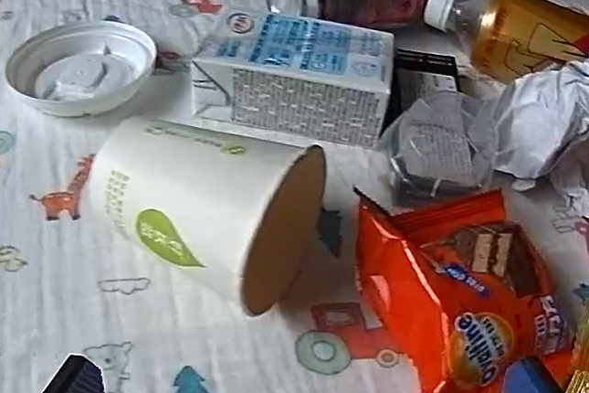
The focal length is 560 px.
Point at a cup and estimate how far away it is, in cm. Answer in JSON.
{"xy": [226, 207], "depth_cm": 19.6}
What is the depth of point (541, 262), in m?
0.225
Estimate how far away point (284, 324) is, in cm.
23.5
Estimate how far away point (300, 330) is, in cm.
23.4
